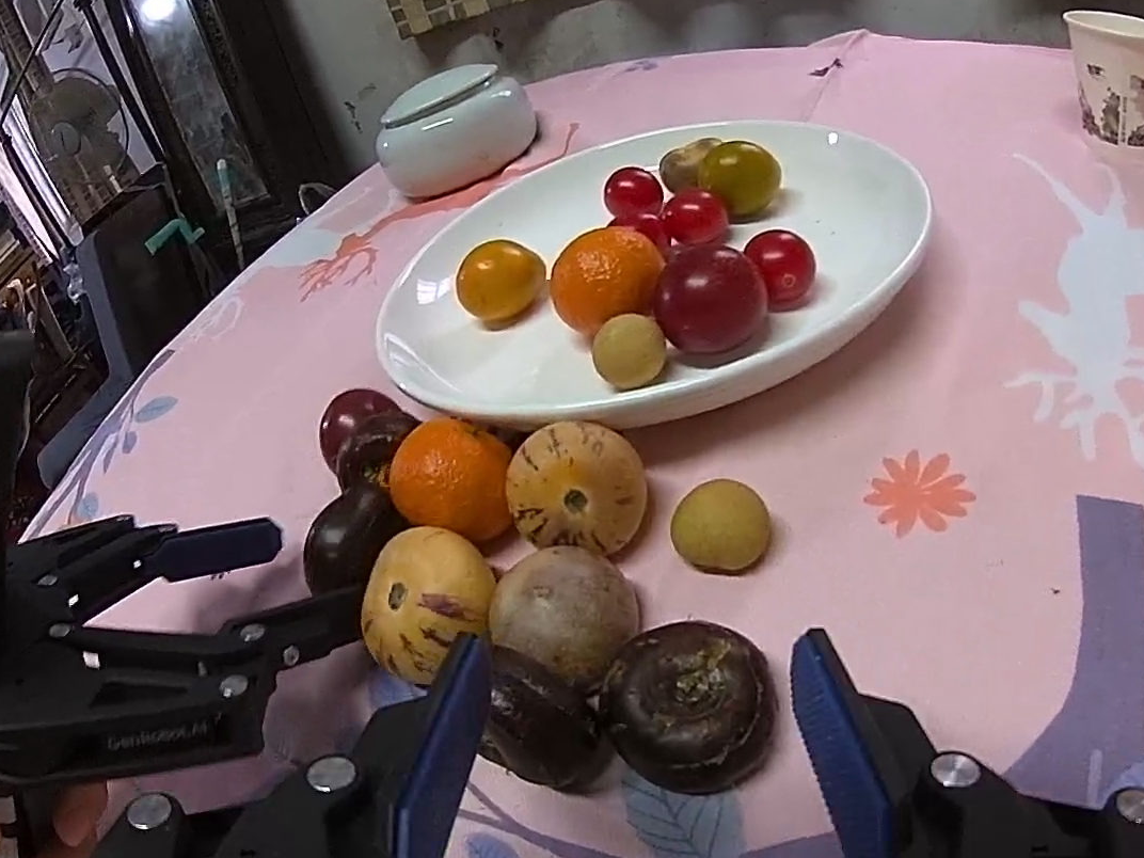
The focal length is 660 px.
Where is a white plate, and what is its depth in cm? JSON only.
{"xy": [857, 203], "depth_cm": 28.2}
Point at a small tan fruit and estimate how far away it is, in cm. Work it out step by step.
Pixel: (720, 526)
Endpoints: (670, 526), (771, 526)
Apparent size = 771 - 670 = 101 px
Actual size ≈ 2.8 cm
Distance from the camera = focal length * actual size / apparent size = 660 * 2.8 / 101 = 18.3 cm
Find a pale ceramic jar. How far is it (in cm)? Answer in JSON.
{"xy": [466, 122], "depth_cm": 44.5}
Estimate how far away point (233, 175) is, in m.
1.279
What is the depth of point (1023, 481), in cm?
17.6
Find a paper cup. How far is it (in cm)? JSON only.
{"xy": [1124, 59], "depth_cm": 23.0}
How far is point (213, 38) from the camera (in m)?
0.961
